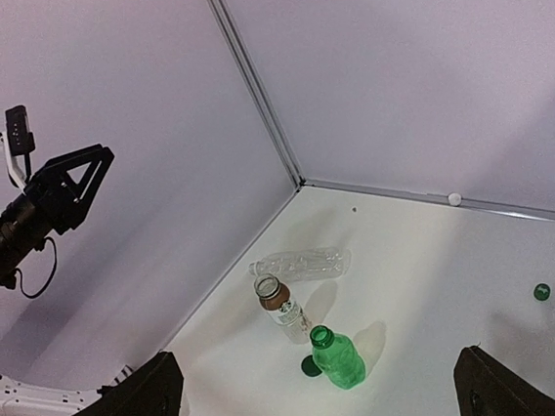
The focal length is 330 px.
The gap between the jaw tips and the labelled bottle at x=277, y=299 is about seventeen inches.
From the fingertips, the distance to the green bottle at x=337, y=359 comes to fourteen inches.
